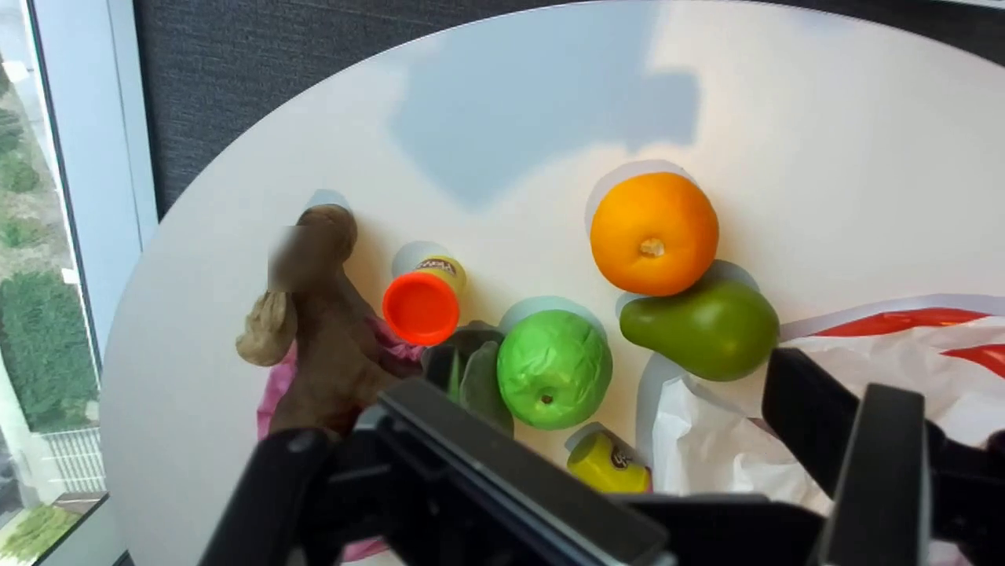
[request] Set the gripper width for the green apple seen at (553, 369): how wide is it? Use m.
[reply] 0.08 meters
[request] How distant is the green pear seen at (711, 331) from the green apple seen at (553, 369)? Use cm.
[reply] 10 centimeters
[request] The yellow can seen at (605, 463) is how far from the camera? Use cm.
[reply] 43 centimeters
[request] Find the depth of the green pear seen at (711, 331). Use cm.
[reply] 35 centimeters
